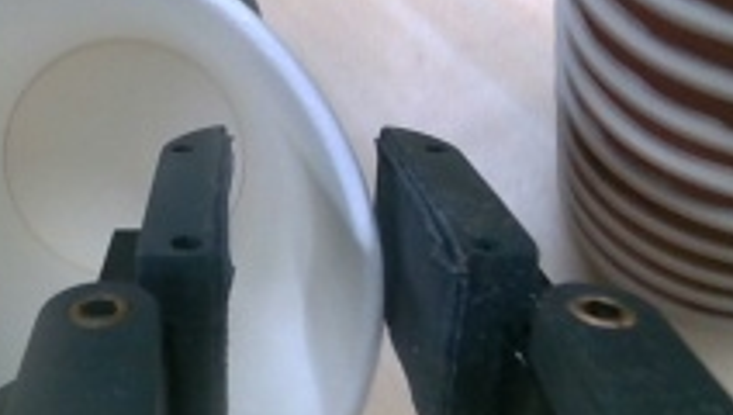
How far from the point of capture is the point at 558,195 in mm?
231

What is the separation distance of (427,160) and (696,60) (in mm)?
52

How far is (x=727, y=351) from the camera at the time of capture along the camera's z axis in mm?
206

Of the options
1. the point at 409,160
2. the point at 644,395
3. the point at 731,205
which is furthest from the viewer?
the point at 731,205

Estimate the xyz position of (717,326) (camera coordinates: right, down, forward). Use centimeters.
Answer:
(8.6, 2.9, 20.7)

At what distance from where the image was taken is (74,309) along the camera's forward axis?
67mm

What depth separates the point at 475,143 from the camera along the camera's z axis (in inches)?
9.57

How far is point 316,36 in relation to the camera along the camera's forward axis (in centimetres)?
27.7

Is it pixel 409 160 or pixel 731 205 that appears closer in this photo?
pixel 409 160

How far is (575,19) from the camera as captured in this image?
0.149 metres

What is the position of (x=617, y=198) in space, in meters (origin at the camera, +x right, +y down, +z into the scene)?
(0.055, -0.002, 0.180)

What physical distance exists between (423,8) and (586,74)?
0.406 feet

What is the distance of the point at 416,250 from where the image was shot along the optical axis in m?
0.087

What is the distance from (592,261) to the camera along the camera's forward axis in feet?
0.725

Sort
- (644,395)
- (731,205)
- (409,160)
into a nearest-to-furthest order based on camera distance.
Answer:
(644,395) < (409,160) < (731,205)

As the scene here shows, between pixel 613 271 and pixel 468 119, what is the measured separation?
65mm

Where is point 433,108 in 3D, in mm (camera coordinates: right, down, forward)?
(21, -33, 252)

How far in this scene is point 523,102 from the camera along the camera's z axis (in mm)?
246

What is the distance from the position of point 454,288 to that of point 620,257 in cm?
13.7

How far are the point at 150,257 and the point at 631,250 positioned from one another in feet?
0.487
